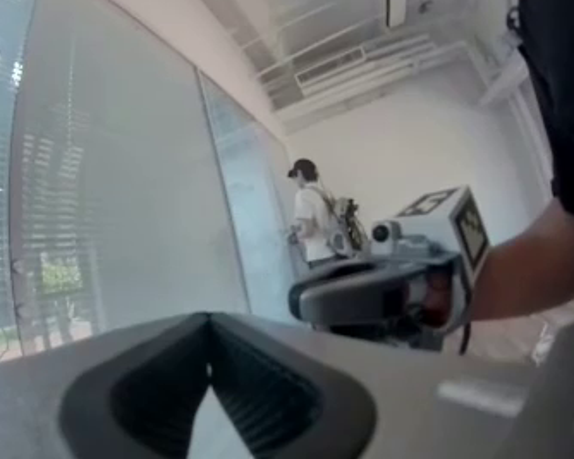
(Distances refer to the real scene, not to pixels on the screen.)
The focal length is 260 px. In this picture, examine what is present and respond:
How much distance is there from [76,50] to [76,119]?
0.275m

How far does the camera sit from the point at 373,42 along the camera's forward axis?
2.634 metres

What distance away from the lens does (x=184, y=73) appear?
3.827 ft

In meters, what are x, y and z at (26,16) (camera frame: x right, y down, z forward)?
(-0.689, -0.605, 0.326)

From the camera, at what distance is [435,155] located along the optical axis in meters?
2.922

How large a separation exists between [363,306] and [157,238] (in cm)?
74.4

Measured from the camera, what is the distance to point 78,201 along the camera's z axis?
1.629 feet

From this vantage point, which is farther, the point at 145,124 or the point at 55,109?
the point at 145,124

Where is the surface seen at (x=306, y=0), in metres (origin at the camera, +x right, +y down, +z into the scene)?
(0.365, -2.173, 2.048)

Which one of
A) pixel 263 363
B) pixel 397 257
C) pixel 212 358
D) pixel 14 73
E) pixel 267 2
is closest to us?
pixel 263 363

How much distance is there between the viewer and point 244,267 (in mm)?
1318

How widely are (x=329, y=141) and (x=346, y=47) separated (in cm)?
120.0

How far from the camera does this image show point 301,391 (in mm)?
68

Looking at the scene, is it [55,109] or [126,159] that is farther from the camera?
[126,159]

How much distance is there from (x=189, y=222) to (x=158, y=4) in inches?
51.81

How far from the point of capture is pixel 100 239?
550 millimetres

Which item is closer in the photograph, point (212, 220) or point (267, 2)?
point (212, 220)

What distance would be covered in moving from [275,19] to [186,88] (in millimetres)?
1780

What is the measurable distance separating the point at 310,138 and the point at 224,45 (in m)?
1.629

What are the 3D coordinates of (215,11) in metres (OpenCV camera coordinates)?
(-0.516, -2.013, 1.842)

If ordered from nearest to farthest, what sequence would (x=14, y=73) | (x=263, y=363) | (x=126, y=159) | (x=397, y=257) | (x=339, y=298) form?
1. (x=263, y=363)
2. (x=339, y=298)
3. (x=397, y=257)
4. (x=14, y=73)
5. (x=126, y=159)

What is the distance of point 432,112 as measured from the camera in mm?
2920

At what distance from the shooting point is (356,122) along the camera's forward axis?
315.5 centimetres
